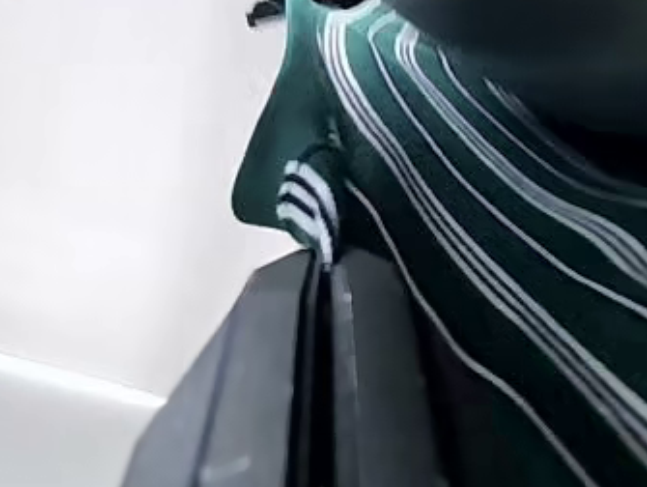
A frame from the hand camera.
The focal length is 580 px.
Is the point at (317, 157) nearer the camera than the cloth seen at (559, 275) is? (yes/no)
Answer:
no
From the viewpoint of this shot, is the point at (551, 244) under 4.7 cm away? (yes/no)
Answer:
no
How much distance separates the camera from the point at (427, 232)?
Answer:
It's 10.3 cm away.
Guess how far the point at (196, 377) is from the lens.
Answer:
Maybe 6.4 cm.
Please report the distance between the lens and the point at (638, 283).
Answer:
Looks like 8.3 cm.
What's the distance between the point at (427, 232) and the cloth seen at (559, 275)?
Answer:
Somewhere around 2.3 cm.
